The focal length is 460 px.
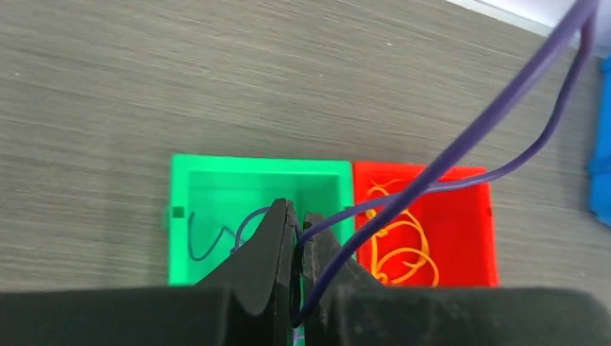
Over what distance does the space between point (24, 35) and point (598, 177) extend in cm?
56.2

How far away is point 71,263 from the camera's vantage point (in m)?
0.317

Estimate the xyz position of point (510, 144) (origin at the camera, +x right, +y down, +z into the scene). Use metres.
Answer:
(0.215, -0.030, 0.478)

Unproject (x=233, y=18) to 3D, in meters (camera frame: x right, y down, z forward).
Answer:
(-0.062, -0.133, 0.392)

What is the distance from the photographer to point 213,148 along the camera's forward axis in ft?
1.199

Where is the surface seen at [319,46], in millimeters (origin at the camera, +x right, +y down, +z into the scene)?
(13, -116, 417)

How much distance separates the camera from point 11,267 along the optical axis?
0.304m

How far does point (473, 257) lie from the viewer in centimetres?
35.8

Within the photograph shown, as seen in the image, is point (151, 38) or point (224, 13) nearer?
point (151, 38)

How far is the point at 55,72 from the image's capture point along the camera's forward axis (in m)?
0.334

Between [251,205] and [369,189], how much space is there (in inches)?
3.85

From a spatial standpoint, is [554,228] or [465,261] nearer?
[465,261]

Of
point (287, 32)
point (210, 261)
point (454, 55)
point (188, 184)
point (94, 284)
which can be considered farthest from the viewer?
point (454, 55)

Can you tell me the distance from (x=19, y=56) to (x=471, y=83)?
405 millimetres

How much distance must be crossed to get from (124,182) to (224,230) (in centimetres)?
8.2

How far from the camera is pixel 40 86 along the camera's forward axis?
12.94 inches

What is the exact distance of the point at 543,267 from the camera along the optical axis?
465 mm

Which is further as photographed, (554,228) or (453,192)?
(554,228)

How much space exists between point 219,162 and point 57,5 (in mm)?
189

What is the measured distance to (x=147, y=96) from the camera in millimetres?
354

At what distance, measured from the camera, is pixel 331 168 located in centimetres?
31.1

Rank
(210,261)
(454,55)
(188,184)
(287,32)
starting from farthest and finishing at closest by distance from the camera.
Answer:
(454,55)
(287,32)
(210,261)
(188,184)

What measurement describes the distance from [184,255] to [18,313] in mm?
243
